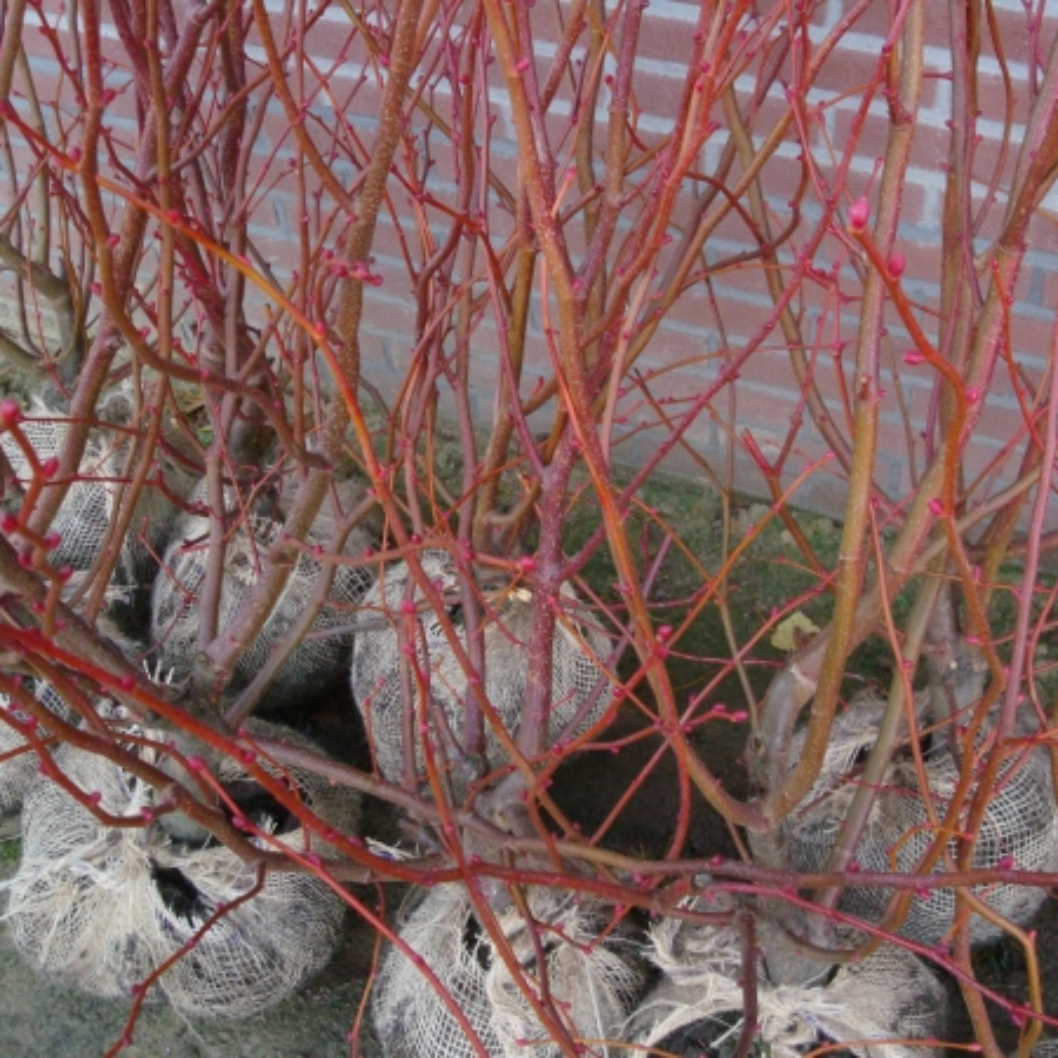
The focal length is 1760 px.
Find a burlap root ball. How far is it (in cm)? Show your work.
Position in the image: (170, 892)
Opposite edges: (15, 878), (339, 906)
Size in the image = sqrt((339 - 15)**2 + (906 - 878)**2) = 325 px
True size ~ 29.0 cm
Depth = focal length * true size / size in the image = 1760 * 29.0 / 325 = 157.0 cm
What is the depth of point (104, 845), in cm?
157.2
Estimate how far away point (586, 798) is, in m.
1.841
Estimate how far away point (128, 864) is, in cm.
155.2
